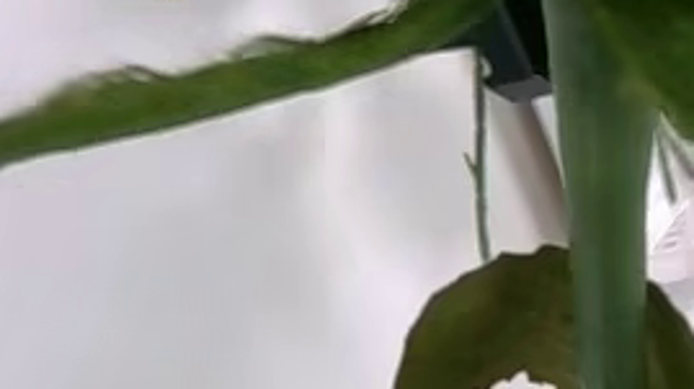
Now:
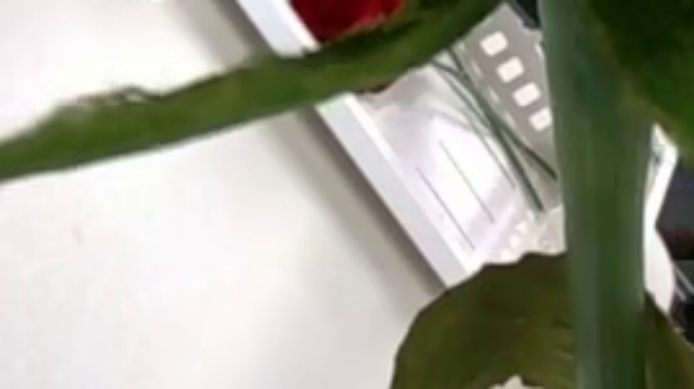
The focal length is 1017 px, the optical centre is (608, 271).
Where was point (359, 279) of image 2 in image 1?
[518, 216]
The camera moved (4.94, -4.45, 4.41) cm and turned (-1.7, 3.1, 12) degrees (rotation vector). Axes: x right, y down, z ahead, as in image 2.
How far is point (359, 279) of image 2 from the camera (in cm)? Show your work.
Match in image 1: (518, 216)
Lens distortion: small
Corrected for the turn = (518, 216) rotated by (1.7, -3.1, -12) degrees = (450, 211)
Parallax in x = 450 − 359 = 91 px
Pixels from centre = 450 − 608 = -158 px
Depth = (focal length × move right − pixels from centre × move ahead) ÷ parallax = (1017 × 4.94 − (-158) × 4.41) ÷ 91 = (5023.98 − (-696.78)) ÷ 91 = 5720.76 ÷ 91 = 62.9 cm
